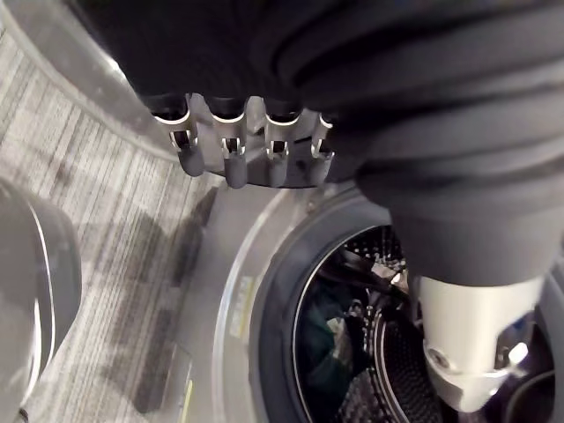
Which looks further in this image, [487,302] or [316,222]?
[316,222]

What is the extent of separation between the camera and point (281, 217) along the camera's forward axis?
0.404 m

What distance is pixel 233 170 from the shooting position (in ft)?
0.582

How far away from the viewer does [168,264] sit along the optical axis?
556 millimetres

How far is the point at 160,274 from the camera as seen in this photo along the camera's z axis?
545 millimetres

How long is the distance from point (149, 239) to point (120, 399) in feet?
0.958

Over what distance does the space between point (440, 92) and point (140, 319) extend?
602 mm

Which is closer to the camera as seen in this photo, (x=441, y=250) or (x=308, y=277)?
(x=441, y=250)

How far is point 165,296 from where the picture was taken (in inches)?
21.44

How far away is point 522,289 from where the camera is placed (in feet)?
0.244

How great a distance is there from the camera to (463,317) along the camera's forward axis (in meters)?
0.086

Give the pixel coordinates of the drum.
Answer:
(352, 335)

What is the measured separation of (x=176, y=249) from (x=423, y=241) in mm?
578

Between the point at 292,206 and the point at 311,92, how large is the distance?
0.334 metres

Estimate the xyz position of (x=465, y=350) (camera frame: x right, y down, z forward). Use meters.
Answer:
(0.066, 0.048, 0.099)

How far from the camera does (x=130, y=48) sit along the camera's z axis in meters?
0.065

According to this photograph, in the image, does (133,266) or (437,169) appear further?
(133,266)

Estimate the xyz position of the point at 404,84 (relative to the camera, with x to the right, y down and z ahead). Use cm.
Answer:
(2.0, -2.3, 4.5)
